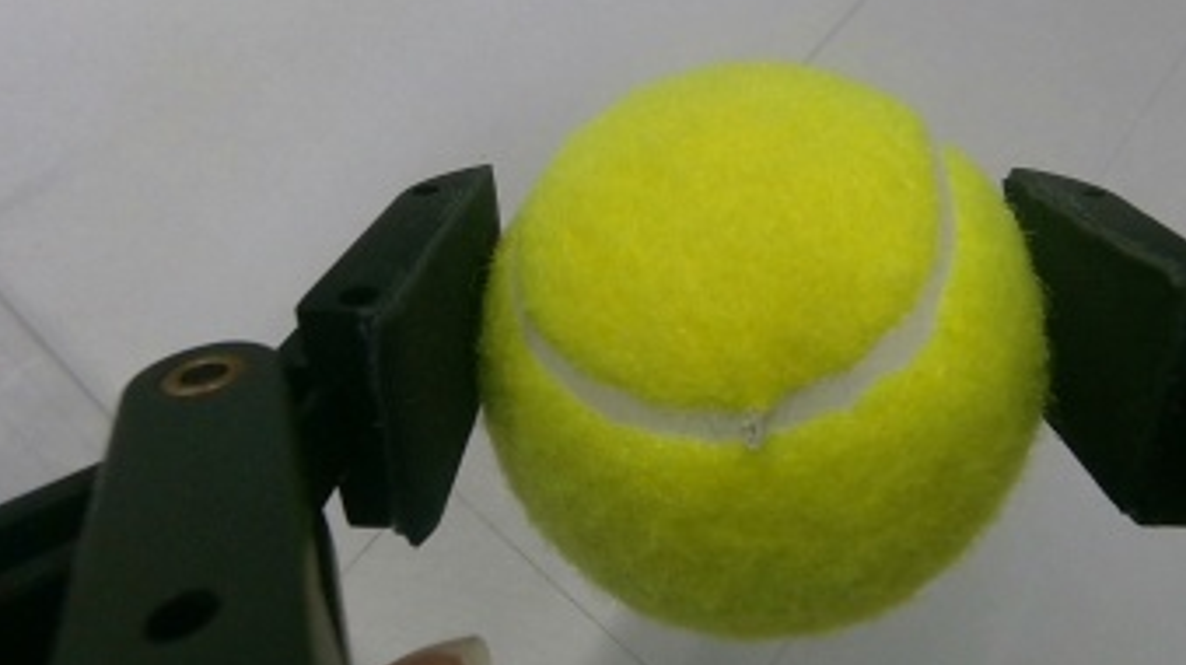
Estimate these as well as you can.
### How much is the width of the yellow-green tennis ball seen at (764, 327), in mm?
64 millimetres

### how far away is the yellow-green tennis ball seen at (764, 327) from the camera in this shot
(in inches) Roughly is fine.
3 inches

